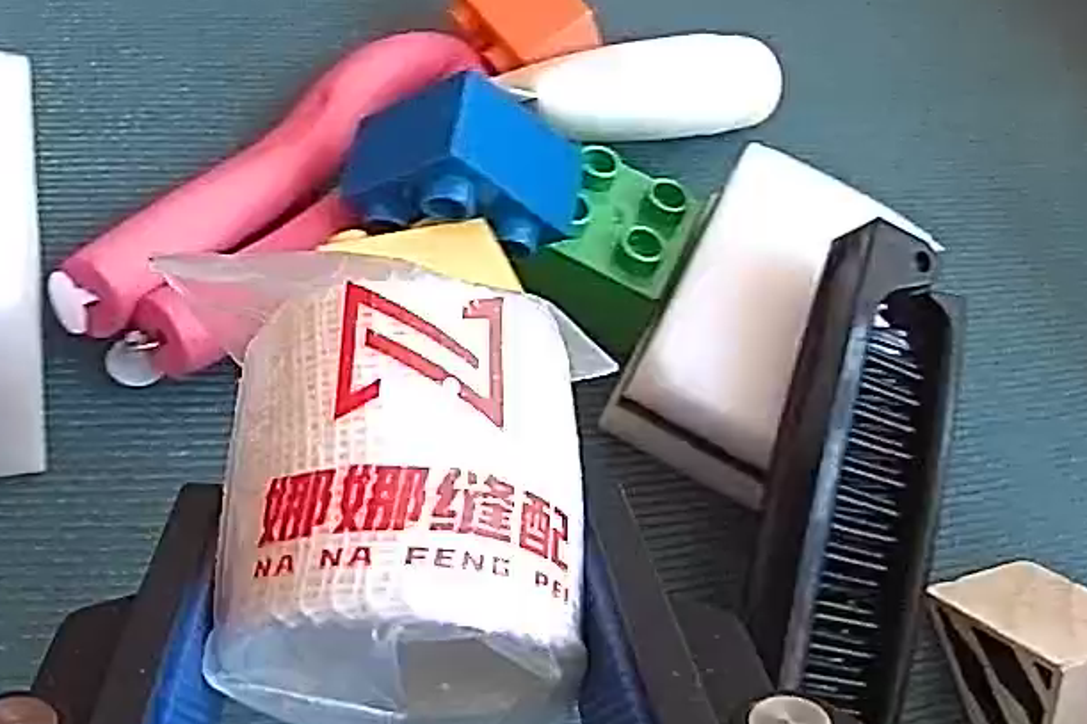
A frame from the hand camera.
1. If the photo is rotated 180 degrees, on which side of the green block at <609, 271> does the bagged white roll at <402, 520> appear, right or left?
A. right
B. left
A
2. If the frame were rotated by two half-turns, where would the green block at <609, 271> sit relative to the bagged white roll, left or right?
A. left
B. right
B
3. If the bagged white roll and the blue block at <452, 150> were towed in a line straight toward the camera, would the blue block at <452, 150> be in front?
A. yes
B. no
B
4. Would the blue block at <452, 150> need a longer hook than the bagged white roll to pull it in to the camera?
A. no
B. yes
B
